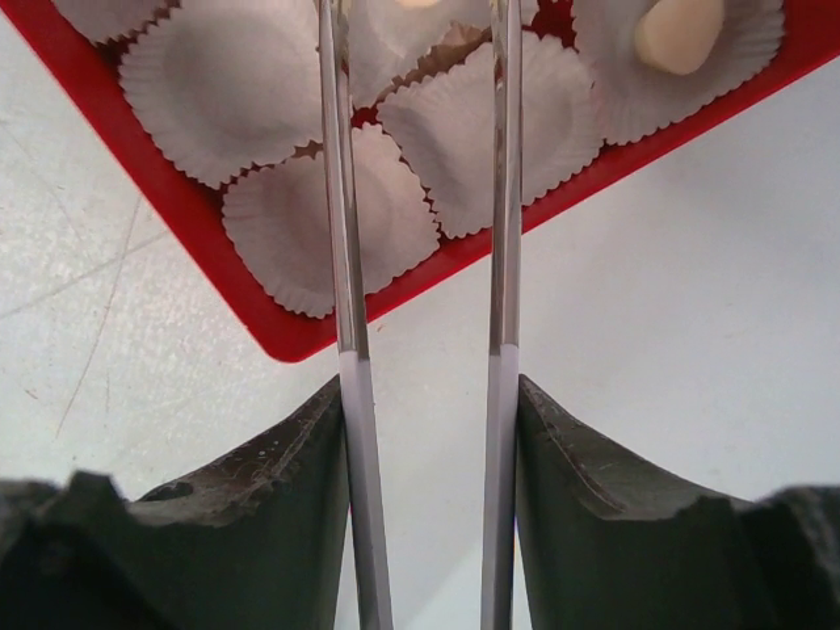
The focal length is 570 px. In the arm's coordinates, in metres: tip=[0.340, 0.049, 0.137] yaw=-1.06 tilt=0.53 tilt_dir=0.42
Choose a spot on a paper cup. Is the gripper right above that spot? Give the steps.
Paper cup: pixel (273, 213)
Where the gripper would land: (421, 290)
Offset right in the image ≈ -0.066 m
Offset up in the image ≈ 0.024 m
Image right, in the arm's axes = (cos(yaw), sin(yaw)) = (cos(-1.06), sin(-1.06)) = (0.489, -0.872)
Image up, in the arm's axes = (-sin(yaw), cos(yaw)) = (0.872, 0.489)
Move = offset right · image right + offset up · image up = -0.066 · (0.489, -0.872) + 0.024 · (0.872, 0.489) = (-0.011, 0.069) m
Target = tip + move = (0.340, 0.049) + (-0.011, 0.069) = (0.329, 0.118) m
Distance to move = √((-0.011)² + 0.069²) = 0.070 m
Lined up (within 0.02 m)? 0.070 ≥ 0.02, so no
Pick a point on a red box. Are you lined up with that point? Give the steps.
Red box: pixel (68, 53)
Where the gripper would land: (421, 290)
Offset right in the image ≈ -0.122 m
Offset up in the image ≈ 0.089 m
Image right, in the arm's axes = (cos(yaw), sin(yaw)) = (cos(-1.06), sin(-1.06)) = (0.489, -0.872)
Image up, in the arm's axes = (-sin(yaw), cos(yaw)) = (0.872, 0.489)
Move = offset right · image right + offset up · image up = -0.122 · (0.489, -0.872) + 0.089 · (0.872, 0.489) = (0.018, 0.150) m
Target = tip + move = (0.340, 0.049) + (0.018, 0.150) = (0.358, 0.199) m
Distance to move = √(0.018² + 0.150²) = 0.151 m
Lined up (within 0.02 m)? 0.151 ≥ 0.02, so no
